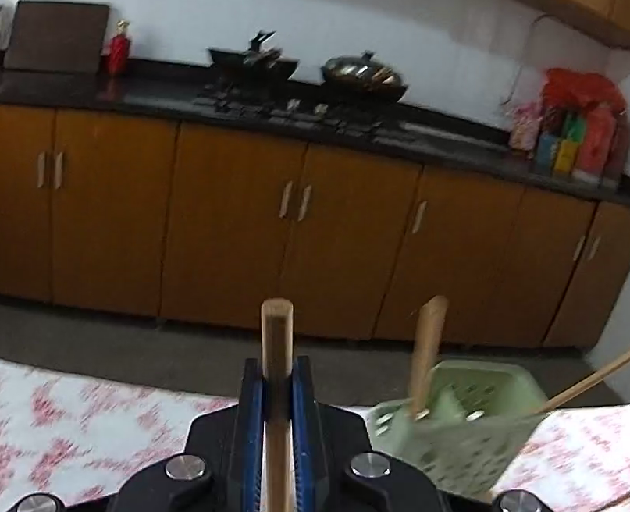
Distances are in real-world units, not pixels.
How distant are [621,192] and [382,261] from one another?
1162 millimetres

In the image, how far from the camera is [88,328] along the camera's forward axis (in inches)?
58.38

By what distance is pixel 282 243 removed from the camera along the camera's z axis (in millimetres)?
1496

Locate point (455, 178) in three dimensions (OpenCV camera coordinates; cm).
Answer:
(45.5, -24.8, 149.8)

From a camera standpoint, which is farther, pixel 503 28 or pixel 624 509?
pixel 503 28

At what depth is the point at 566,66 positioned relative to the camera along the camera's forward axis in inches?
77.50

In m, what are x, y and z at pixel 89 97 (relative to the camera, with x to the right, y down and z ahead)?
(-0.653, -0.465, 1.245)

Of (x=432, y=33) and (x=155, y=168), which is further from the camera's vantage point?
(x=432, y=33)

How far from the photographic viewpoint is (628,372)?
1.744 meters

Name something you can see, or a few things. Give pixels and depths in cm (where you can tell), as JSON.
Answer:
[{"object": "green perforated utensil holder", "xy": [460, 432], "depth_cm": 30.4}, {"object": "wooden chopstick", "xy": [278, 495]}]

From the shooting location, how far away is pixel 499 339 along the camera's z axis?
1.829 m

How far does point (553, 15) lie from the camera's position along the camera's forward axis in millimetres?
1807

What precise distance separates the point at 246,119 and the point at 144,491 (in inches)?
52.90

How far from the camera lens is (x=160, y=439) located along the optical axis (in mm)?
391

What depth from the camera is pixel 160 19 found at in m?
1.633

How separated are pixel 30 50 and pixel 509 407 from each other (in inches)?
76.20

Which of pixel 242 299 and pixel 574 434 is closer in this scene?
pixel 574 434

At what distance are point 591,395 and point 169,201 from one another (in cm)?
181.9
